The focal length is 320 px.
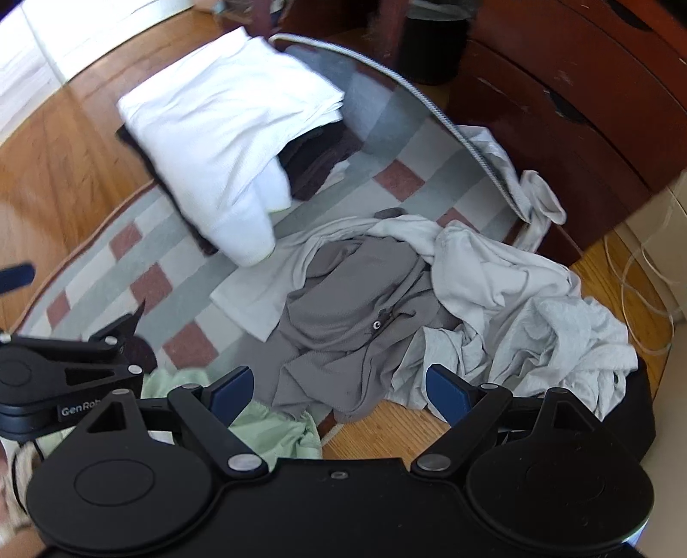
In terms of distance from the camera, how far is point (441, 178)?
0.520 metres

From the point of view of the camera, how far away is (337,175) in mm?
518

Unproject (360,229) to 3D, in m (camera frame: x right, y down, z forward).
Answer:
(0.031, -0.104, 0.450)

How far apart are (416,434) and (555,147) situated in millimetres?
458

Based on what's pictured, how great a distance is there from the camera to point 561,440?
0.057 meters

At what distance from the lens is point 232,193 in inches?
12.73

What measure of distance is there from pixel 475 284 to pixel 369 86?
0.323 metres

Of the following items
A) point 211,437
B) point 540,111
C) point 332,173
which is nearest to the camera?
point 211,437

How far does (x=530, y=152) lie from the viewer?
0.389 meters

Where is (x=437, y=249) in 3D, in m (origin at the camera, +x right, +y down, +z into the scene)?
(0.128, -0.069, 0.399)

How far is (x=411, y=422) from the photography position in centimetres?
41.9

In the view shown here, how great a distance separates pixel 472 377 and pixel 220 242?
358mm

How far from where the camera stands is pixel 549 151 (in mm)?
359

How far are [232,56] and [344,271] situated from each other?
14.30 inches

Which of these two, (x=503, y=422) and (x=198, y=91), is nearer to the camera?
(x=503, y=422)

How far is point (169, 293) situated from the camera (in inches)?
18.54

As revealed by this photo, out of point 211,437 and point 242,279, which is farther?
point 242,279

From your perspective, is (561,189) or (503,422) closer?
(503,422)

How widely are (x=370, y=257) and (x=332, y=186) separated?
190 millimetres

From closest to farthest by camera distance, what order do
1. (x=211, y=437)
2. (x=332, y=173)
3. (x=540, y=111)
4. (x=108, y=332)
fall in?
(x=211, y=437), (x=108, y=332), (x=540, y=111), (x=332, y=173)

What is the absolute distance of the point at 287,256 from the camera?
485 millimetres

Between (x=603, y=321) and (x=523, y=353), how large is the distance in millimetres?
122

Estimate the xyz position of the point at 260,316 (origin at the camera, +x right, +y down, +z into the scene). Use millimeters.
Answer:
(-110, 20, 452)
